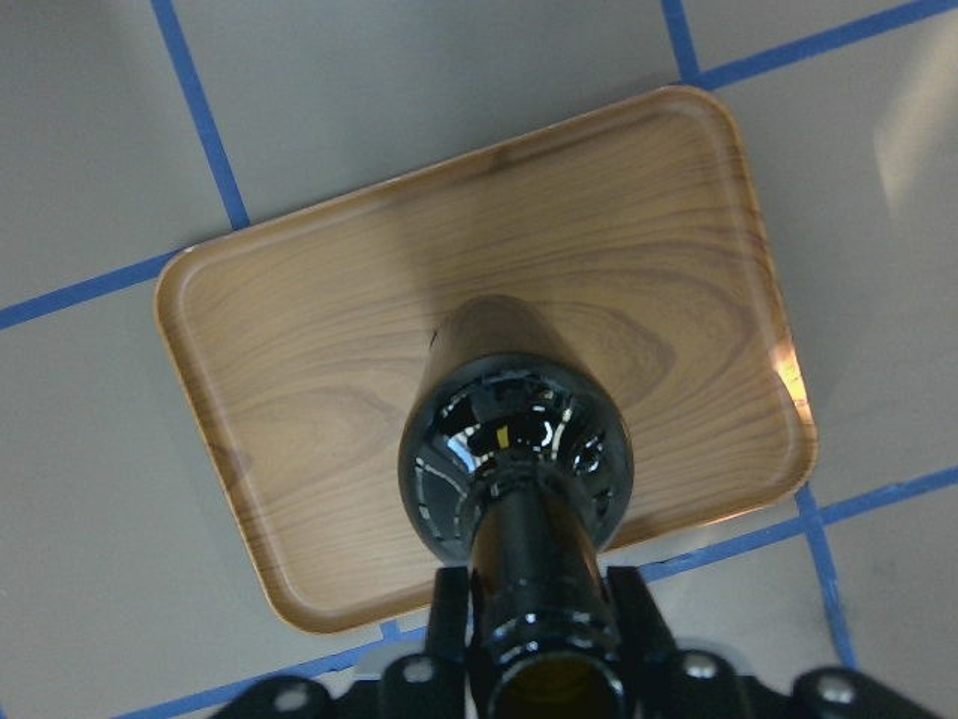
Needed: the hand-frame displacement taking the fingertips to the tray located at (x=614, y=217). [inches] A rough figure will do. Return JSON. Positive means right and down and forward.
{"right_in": 2, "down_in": -4, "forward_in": 8}
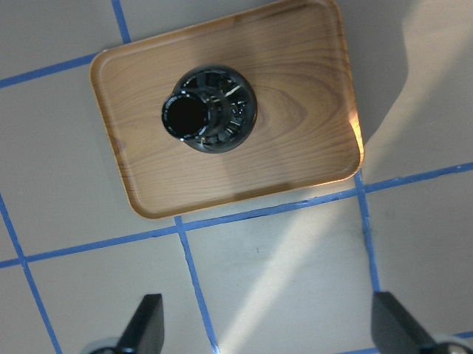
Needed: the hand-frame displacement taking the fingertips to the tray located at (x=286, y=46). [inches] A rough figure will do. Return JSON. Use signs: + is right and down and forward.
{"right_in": 2, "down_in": -7, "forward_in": 10}
